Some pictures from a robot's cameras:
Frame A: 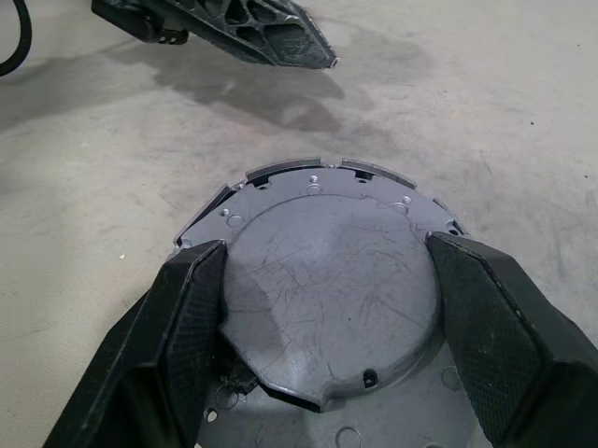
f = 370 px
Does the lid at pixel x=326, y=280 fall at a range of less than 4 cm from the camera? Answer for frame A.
Nope

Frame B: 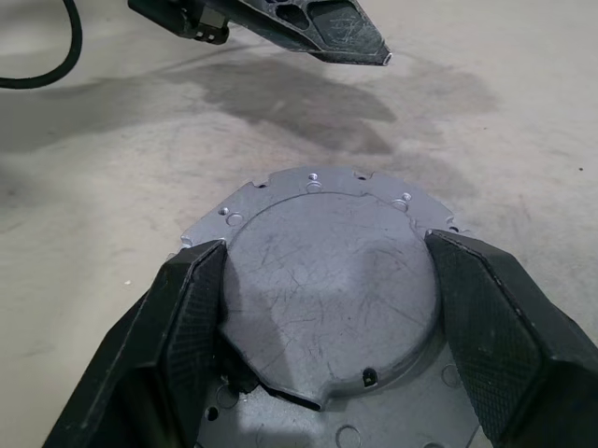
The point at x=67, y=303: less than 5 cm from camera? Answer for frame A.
Nope

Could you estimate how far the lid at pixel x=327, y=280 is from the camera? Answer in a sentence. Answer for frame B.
The picture puts the lid at pixel x=327, y=280 at a depth of 9.5 cm.

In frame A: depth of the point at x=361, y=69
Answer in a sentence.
The point at x=361, y=69 appears at a camera distance of 20.8 cm.

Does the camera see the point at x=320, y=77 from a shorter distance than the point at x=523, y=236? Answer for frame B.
Nope

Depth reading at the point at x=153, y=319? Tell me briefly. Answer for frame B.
The depth at the point at x=153, y=319 is 6.6 cm.

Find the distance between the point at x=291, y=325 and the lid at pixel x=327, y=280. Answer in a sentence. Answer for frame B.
The distance separating the point at x=291, y=325 and the lid at pixel x=327, y=280 is roughly 1.5 cm.

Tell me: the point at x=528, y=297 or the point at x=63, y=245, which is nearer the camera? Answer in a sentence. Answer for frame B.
Of the two, the point at x=528, y=297 and the point at x=63, y=245, the one nearest the camera is the point at x=528, y=297.

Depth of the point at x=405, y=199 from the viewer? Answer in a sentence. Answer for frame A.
As far as I can tell, the point at x=405, y=199 is 11.8 cm from the camera.

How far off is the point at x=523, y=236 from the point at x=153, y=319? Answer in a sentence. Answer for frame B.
The Euclidean distance from the point at x=153, y=319 to the point at x=523, y=236 measures 13.4 cm.

